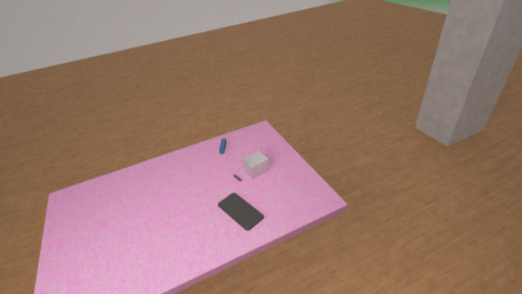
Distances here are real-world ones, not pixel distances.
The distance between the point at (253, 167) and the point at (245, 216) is 0.183 m.
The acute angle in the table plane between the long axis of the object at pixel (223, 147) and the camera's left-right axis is 88 deg.
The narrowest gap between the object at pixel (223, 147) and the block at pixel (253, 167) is 0.131 m.
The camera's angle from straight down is 52 deg.
